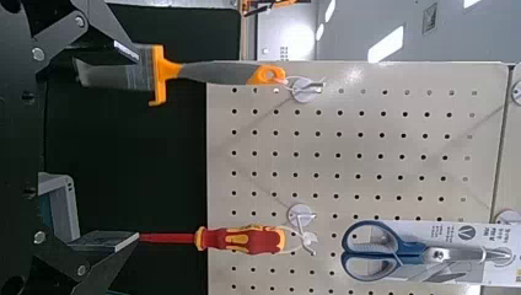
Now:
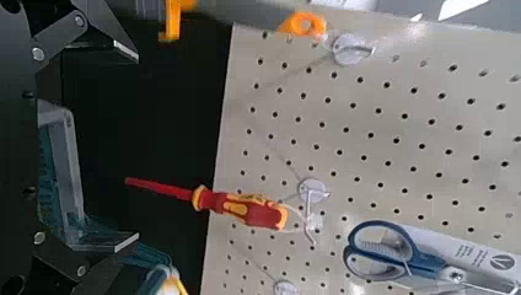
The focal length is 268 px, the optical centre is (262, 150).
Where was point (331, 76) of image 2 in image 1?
[295, 113]
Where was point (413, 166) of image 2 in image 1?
[378, 174]
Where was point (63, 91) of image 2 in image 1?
[46, 169]
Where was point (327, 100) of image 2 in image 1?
[296, 133]
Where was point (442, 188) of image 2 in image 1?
[406, 188]
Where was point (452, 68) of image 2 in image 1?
[385, 92]
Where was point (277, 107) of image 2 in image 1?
[255, 147]
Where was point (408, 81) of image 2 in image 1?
[355, 107]
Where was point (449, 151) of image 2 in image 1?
[402, 156]
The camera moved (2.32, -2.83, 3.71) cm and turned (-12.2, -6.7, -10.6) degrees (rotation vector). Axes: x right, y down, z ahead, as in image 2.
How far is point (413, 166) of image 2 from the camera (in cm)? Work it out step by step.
Same point in image 1: (378, 174)
Lens distortion: small
Corrected for the turn = (378, 174) rotated by (12.2, 6.7, 10.6) degrees = (415, 142)
Disparity in y = 142 - 166 = -24 px
Pixels from centre = 142 - 150 = -8 px
Depth = (focal length · move down - pixels from centre · move ahead) / disparity = (268 · (-2.83) - (-8) · 3.71) / (-24) = (-758.44 - (-29.68)) / (-24) = -728.76 / (-24) = 30.4 cm
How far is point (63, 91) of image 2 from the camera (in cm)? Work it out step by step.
Same point in image 1: (46, 169)
Lens distortion: small
Corrected for the turn = (46, 169) rotated by (12.2, 6.7, 10.6) degrees = (95, 78)
Disparity in x = 95 - 63 = 32 px
Pixels from centre = 95 - 262 = -167 px
Depth = (focal length · move right - pixels from centre · move ahead) / disparity = (268 · 2.32 - (-167) · 3.71) / 32 = (621.76 - (-619.57)) / 32 = 1241.33 / 32 = 38.8 cm
